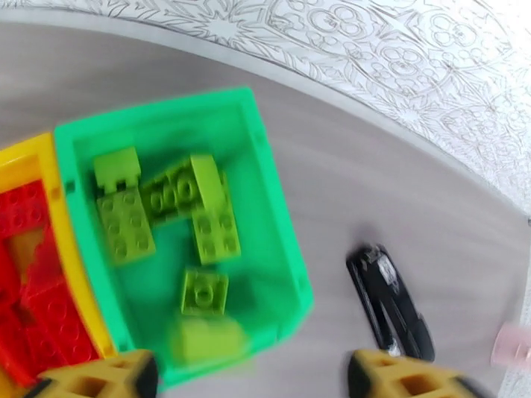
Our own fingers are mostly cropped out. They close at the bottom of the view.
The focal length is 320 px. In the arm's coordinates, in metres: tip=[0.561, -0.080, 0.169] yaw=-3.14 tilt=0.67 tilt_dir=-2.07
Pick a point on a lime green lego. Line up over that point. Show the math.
Lime green lego: at (127, 232)
Where the gripper would land: (171, 304)
Error right in the image: about -0.034 m
Error up in the image: about 0.052 m
Image right, in the arm's axes = (cos(yaw), sin(yaw)) = (cos(-3.14), sin(-3.14)) = (-1.000, -0.002)
Image up, in the arm's axes = (-sin(yaw), cos(yaw)) = (0.002, -1.000)
Move = error right * image right + error up * image up = -0.034 * (-1.000, -0.002) + 0.052 * (0.002, -1.000) = (0.034, -0.052) m
New position = tip + move = (0.561, -0.080) + (0.034, -0.052) = (0.595, -0.132) m
Length of the move = sqrt(0.034^2 + (-0.052)^2) = 0.062 m
Lined up already (within 0.02 m)? 0.062 >= 0.02, so no
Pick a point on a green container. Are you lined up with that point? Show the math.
Green container: at (138, 293)
Where the gripper would land: (171, 304)
Error right in the image: about -0.026 m
Error up in the image: about 0.008 m
Image right, in the arm's axes = (cos(yaw), sin(yaw)) = (cos(-3.14), sin(-3.14)) = (-1.000, -0.002)
Image up, in the arm's axes = (-sin(yaw), cos(yaw)) = (0.002, -1.000)
Move = error right * image right + error up * image up = -0.026 * (-1.000, -0.002) + 0.008 * (0.002, -1.000) = (0.026, -0.008) m
New position = tip + move = (0.561, -0.080) + (0.026, -0.008) = (0.587, -0.088) m
Length of the move = sqrt(0.026^2 + (-0.008)^2) = 0.027 m
Lined up (within 0.02 m)? 0.027 >= 0.02, so no
